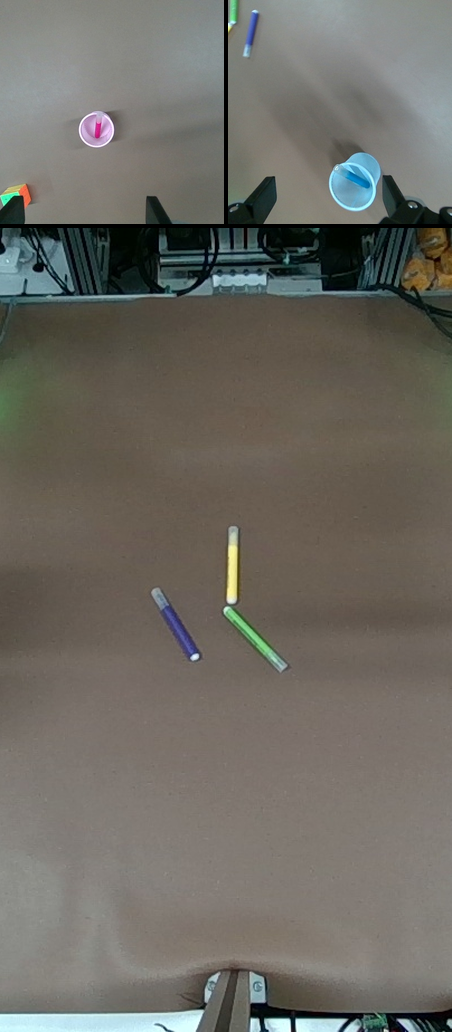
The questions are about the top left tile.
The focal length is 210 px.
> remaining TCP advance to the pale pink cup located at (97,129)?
42.5 centimeters
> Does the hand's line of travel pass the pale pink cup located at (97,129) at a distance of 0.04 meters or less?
Yes
